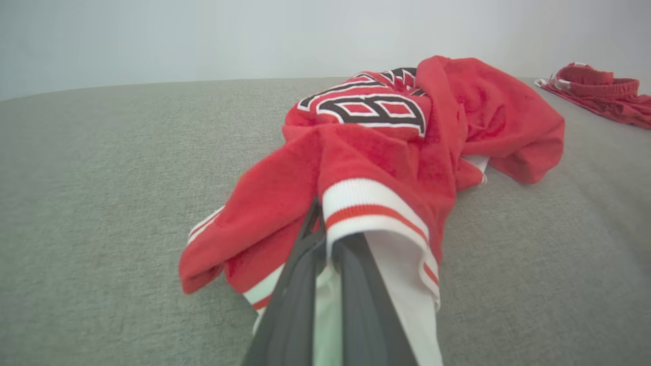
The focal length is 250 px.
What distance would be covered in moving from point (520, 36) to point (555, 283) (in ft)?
2.333

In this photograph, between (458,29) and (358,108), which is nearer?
(358,108)

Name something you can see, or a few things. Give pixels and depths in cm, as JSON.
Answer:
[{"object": "garment", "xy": [406, 132], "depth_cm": 13.7}]

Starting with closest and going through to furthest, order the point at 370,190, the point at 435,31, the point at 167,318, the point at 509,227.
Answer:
the point at 370,190 → the point at 167,318 → the point at 509,227 → the point at 435,31

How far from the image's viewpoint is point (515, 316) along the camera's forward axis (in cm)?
13.5

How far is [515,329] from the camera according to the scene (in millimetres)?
131

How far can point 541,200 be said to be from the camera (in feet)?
0.644

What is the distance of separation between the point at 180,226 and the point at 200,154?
73 millimetres

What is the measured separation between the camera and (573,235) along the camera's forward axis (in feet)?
0.576

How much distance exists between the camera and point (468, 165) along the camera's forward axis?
0.174m

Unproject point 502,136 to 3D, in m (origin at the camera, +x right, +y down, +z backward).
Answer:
(0.141, -0.046, -0.191)

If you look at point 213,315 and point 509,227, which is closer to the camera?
point 213,315

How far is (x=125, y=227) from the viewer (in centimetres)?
15.0

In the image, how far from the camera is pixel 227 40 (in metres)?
0.453

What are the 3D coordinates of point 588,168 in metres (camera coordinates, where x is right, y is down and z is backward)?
(0.268, -0.027, -0.236)

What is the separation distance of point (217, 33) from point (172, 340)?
508 millimetres

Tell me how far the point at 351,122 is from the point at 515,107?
17.5 cm

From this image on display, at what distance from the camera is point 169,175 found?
0.598 ft
